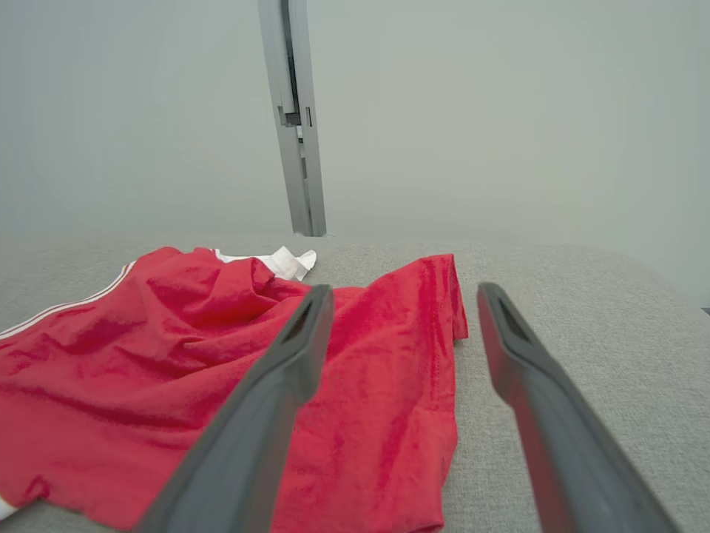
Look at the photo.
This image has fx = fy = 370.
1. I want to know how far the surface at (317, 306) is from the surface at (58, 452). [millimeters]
241 millimetres
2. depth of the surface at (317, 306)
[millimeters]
98 millimetres
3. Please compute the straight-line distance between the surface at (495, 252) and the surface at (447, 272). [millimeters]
210 millimetres
